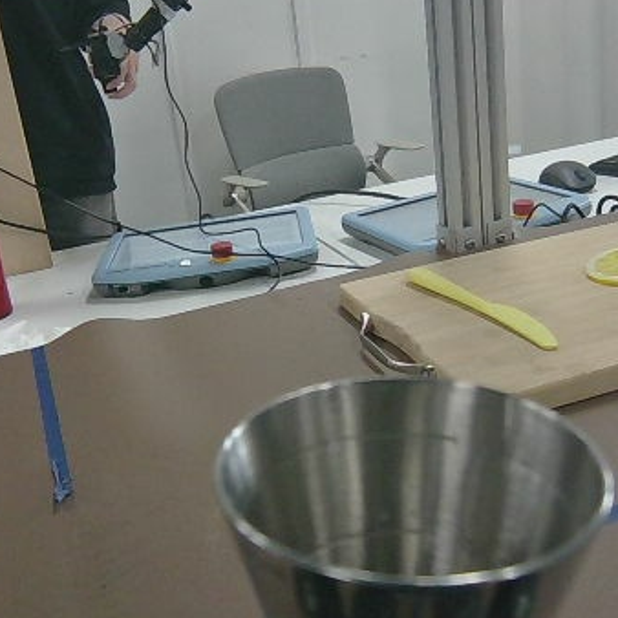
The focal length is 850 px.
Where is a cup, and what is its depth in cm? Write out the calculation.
Pixel: (381, 606)
Opposite edges: (238, 543), (587, 543)
Span in the image = 587 - 238 = 349 px
Physical span ≈ 7.6 cm
Distance from the camera = focal length × physical span / span in the image = 850 × 7.6 / 349 = 18.5 cm
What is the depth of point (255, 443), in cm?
21.5
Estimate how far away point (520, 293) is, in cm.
62.9
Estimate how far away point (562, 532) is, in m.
0.20
